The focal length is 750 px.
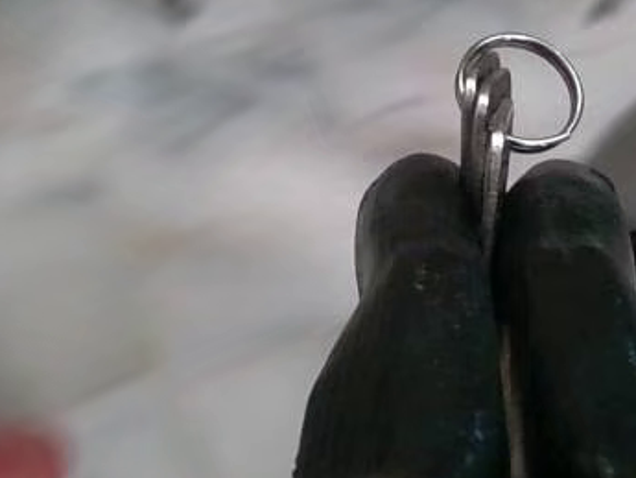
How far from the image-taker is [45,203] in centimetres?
86.6

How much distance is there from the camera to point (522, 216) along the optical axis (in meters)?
0.081

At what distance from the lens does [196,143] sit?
0.873 m

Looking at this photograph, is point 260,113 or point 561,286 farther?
point 260,113

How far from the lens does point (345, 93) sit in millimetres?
890

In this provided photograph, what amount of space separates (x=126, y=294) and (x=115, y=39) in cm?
29.7

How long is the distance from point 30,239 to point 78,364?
14.6 cm

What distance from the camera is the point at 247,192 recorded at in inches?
33.93

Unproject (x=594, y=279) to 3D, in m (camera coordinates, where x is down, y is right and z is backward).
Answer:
(0.004, 0.025, -0.066)

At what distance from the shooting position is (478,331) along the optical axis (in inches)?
2.49

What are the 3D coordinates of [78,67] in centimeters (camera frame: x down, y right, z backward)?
(-19.9, -27.3, -89.2)

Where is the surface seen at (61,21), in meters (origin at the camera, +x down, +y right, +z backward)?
(-0.255, -0.296, -0.903)

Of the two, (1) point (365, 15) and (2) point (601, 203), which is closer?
(2) point (601, 203)

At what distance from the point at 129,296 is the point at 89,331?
0.176 ft

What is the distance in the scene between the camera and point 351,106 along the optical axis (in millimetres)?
886

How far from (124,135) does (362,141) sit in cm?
26.7

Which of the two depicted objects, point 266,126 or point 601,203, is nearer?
point 601,203

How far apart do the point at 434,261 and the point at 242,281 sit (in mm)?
779

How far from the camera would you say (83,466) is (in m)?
0.811

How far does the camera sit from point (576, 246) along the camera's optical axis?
7.3 centimetres

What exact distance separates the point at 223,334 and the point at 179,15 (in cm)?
38.0
